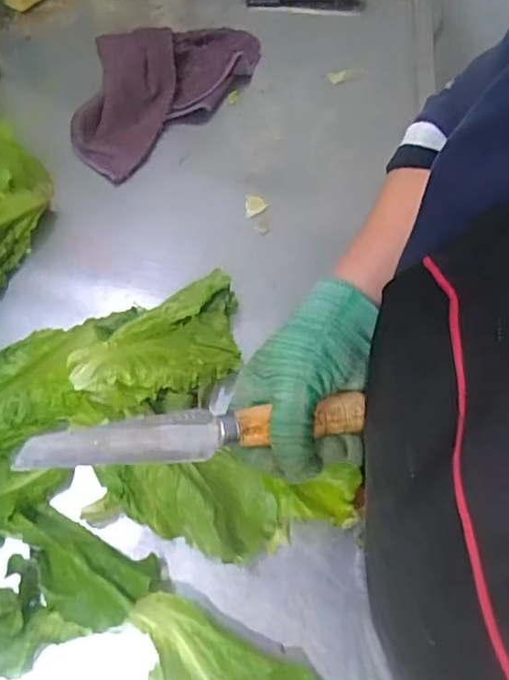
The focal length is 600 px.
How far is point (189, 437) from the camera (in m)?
0.34
